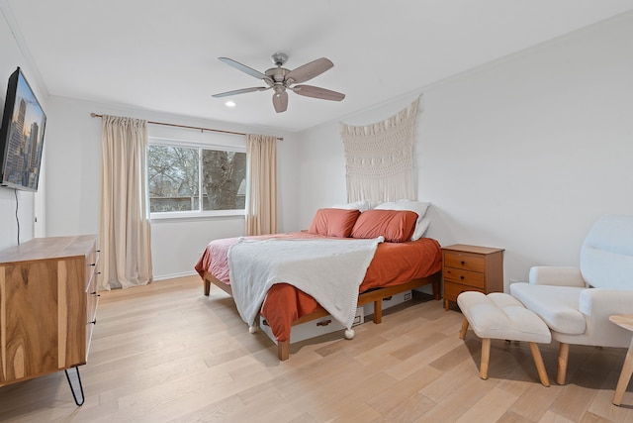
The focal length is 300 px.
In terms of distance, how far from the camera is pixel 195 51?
255 centimetres

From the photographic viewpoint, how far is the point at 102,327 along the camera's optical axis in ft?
8.86

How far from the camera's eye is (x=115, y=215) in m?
3.94

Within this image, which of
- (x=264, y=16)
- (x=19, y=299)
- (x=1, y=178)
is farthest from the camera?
(x=264, y=16)

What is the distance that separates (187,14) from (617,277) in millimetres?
3348

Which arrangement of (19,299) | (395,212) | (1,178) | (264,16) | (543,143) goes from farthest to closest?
(395,212)
(543,143)
(264,16)
(1,178)
(19,299)

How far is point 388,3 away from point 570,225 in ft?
7.45

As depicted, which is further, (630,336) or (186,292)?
(186,292)

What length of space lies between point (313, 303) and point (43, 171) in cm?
354

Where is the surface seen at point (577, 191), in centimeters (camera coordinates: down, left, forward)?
(-16, -213, 244)

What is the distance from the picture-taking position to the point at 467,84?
3.14m

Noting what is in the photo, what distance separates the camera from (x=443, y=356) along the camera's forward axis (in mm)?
2123

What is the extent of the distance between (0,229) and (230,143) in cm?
335

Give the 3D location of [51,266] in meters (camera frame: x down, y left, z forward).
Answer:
(0.29, 1.38, 1.55)

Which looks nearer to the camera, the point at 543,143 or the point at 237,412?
the point at 237,412

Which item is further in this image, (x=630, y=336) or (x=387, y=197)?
(x=387, y=197)

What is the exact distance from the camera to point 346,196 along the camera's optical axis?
15.0ft

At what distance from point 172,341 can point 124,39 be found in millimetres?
2440

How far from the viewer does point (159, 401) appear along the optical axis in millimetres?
1680

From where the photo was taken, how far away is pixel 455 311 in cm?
297

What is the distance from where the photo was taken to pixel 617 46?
2.24 meters

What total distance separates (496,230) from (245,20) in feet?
9.48

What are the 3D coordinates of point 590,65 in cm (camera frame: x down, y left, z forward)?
(-115, -217, 236)
